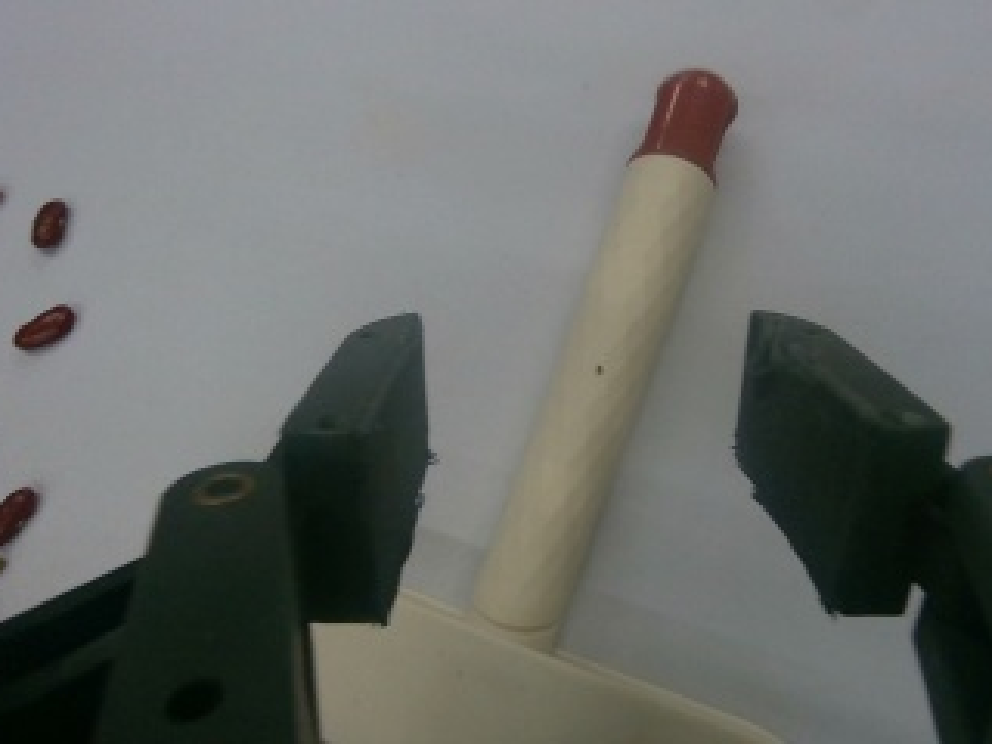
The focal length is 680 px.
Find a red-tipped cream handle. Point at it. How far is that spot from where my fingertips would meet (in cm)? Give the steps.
Where the fingertips would meet: pixel (588, 410), depth ≈ 11.2 cm
Red-tipped cream handle: pixel (652, 237), depth ≈ 16.3 cm
Forward = object depth − fingertip depth = 16.3 − 11.2 = 5.1 cm
Right of the fingertips ≈ 2.0 cm
Down from the fingertips ≈ -3.9 cm
Total distance = √(forward² + right² + down²) = √(5.1² + 2.0² + (-3.9)²) = 6.7 cm
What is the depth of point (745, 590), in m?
0.151
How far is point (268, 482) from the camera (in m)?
0.073
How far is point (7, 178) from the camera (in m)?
0.211
